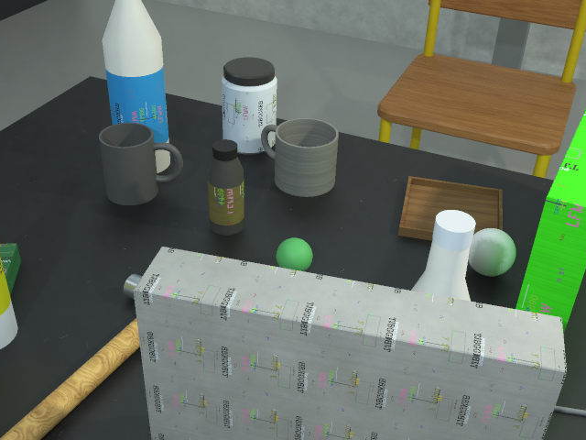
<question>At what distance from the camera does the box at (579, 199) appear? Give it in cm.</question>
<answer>About 65.9 cm.</answer>
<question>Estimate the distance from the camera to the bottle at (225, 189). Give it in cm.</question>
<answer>About 87.6 cm.</answer>
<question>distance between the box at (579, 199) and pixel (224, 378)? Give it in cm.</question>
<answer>About 35.7 cm.</answer>
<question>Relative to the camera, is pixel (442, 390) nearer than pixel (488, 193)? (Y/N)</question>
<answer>Y.</answer>
